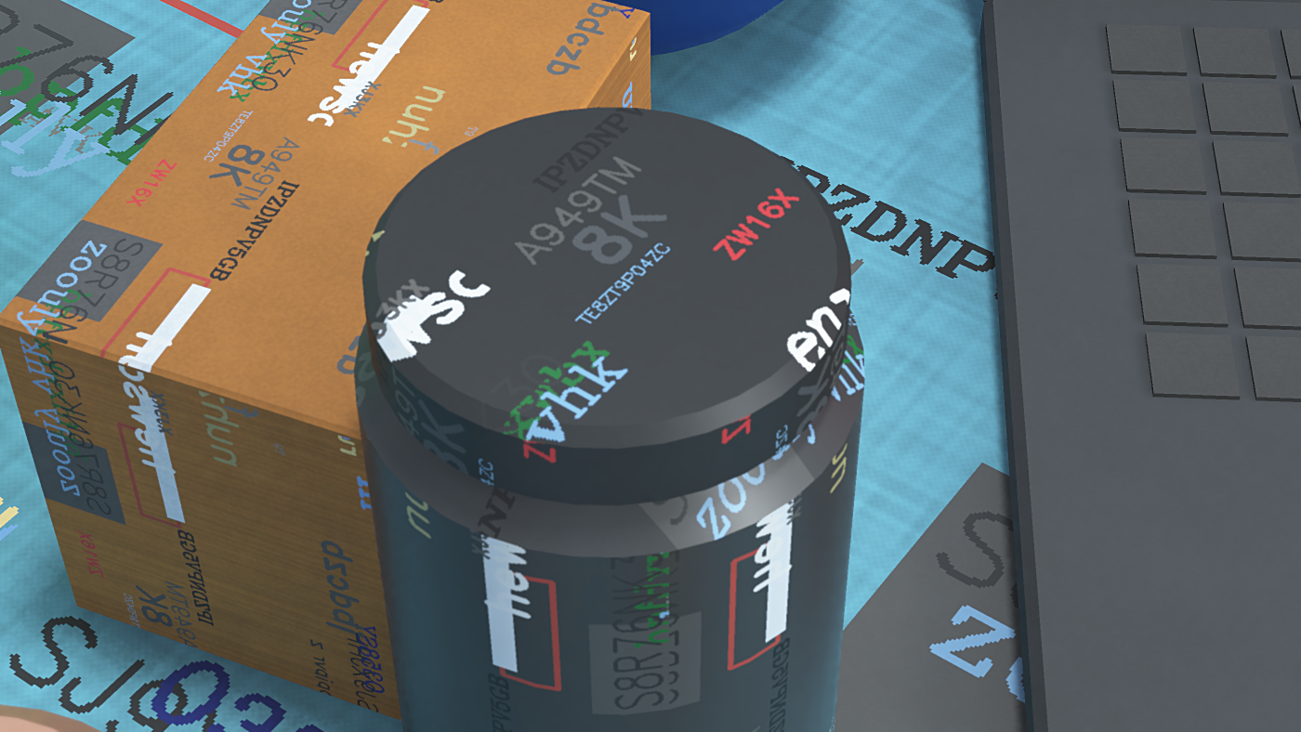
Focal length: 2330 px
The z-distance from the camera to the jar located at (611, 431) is 0.29m.
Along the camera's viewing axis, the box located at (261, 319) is 0.36m out.
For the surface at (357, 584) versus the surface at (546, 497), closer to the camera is the surface at (546, 497).
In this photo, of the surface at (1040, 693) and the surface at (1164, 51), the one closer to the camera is the surface at (1040, 693).
